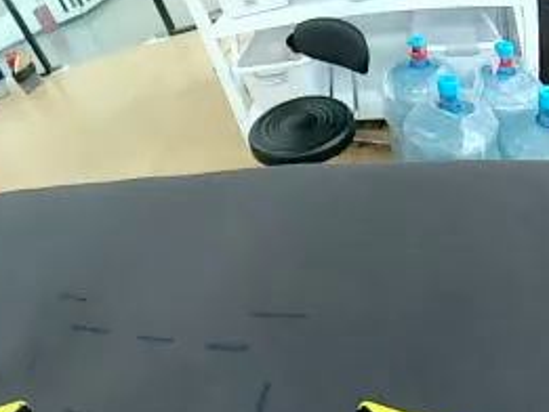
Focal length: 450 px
* **the spot at [160, 3] depth (from camera):** 3.2 meters
* **depth to the spot at [215, 110]:** 2.3 meters
* **straight-line distance the spot at [125, 345] to the spot at [160, 3]:** 3.4 meters
* **nearer to lens (the spot at [125, 345] / the spot at [285, 150]):** the spot at [125, 345]
* **the spot at [285, 150] / the spot at [385, 257] distance:** 0.9 meters
* **closest between the spot at [385, 257] and the spot at [85, 47]:** the spot at [385, 257]
